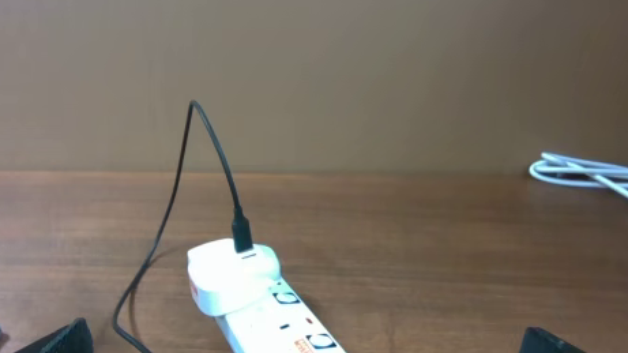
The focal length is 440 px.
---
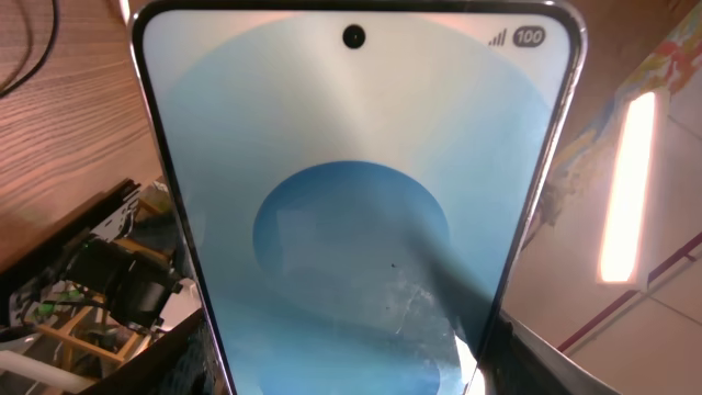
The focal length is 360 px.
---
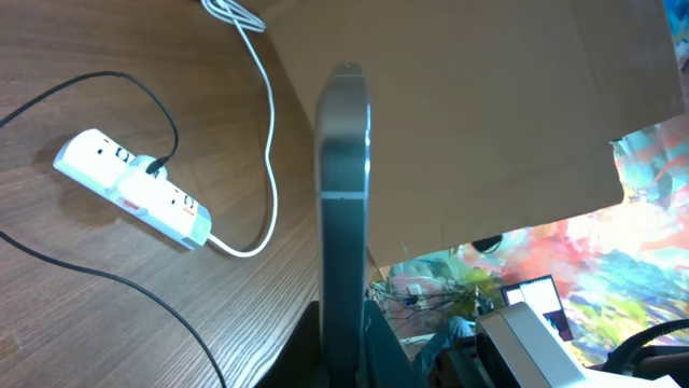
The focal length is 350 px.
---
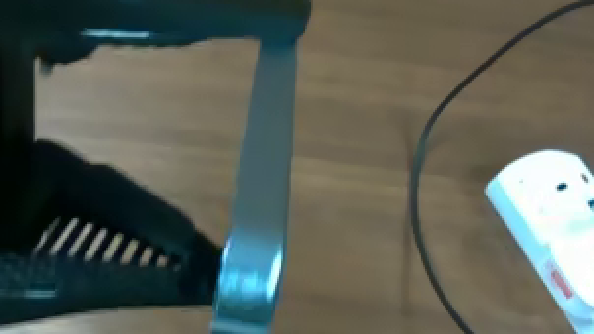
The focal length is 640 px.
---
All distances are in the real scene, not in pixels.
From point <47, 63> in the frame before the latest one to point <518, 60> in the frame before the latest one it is 84cm.
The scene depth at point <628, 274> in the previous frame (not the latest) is 215cm.
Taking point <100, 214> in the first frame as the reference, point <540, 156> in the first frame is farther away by 11cm.
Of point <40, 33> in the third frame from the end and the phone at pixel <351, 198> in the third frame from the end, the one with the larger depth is point <40, 33> in the third frame from the end.
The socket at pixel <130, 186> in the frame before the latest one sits 40cm from the camera.
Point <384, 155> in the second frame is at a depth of 6cm.
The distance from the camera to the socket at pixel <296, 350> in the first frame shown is 30cm.
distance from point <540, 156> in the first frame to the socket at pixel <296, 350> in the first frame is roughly 50cm
